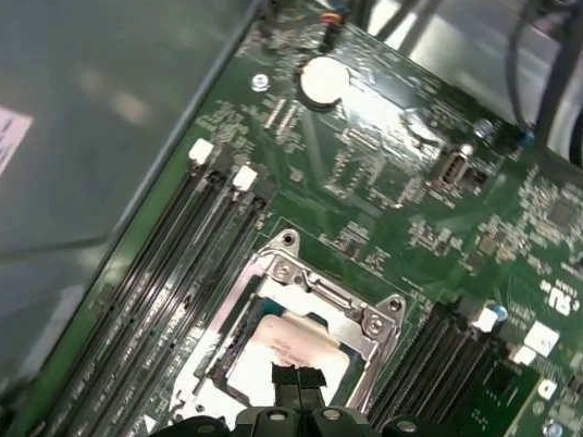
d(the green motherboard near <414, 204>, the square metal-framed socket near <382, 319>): 53 mm.
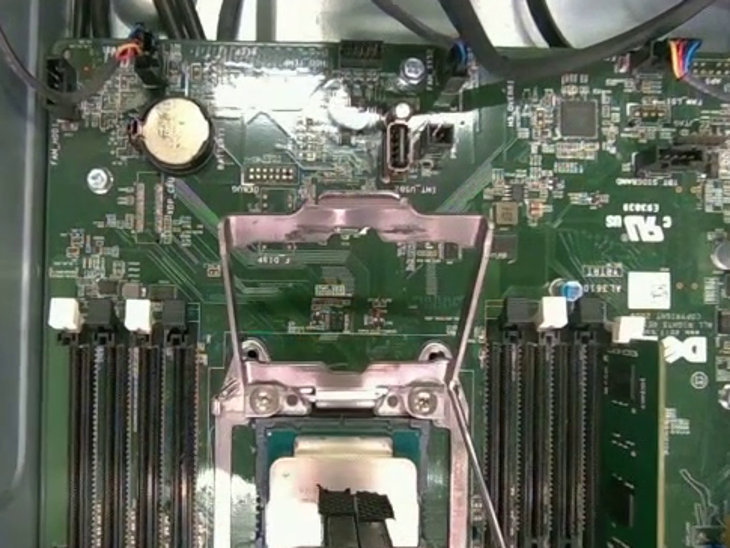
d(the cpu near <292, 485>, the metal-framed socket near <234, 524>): 26 mm.
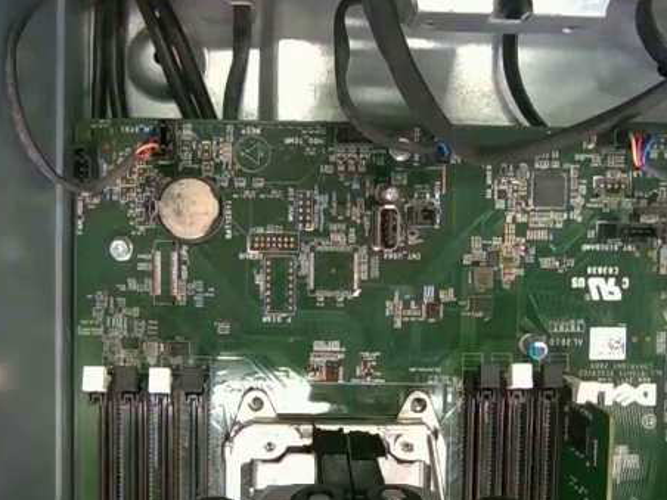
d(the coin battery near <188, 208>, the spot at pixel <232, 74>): 54 mm.
